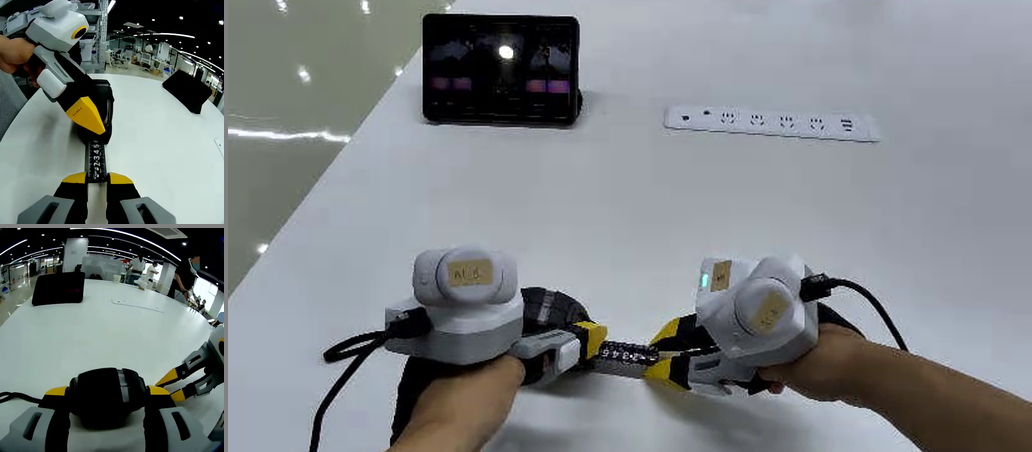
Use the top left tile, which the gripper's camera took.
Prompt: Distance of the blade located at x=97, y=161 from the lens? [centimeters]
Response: roughly 11.9 cm

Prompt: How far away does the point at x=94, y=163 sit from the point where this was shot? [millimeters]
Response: roughly 116 mm

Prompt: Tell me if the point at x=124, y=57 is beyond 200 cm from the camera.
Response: yes

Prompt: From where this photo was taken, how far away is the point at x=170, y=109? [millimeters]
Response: roughly 288 mm

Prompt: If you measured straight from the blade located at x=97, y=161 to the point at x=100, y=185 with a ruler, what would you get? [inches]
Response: roughly 1.3 in

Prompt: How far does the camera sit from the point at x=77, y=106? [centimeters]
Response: roughly 10.9 cm

